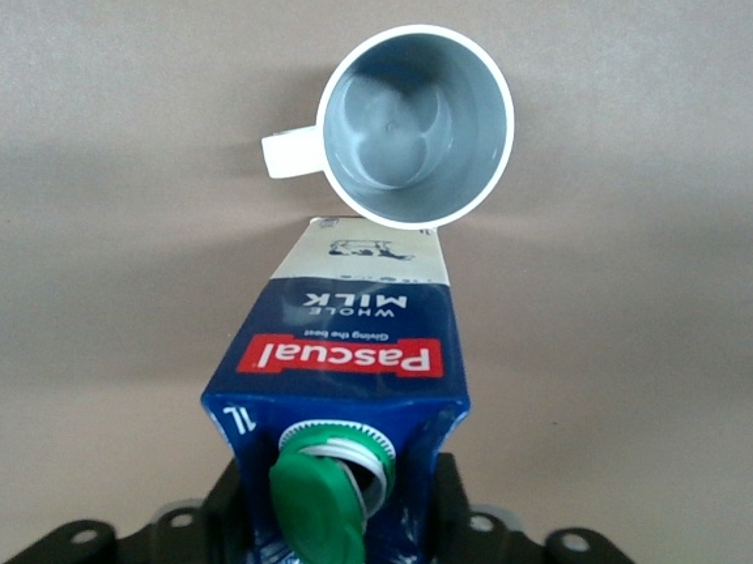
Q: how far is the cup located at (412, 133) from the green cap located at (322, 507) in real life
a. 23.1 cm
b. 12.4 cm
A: a
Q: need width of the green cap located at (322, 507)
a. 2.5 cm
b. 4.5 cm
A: a
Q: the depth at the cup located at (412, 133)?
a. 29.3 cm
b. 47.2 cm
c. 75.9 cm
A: a
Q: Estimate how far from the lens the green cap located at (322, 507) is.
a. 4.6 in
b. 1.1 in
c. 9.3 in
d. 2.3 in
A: a
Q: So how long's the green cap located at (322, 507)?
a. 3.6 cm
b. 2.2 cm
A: a
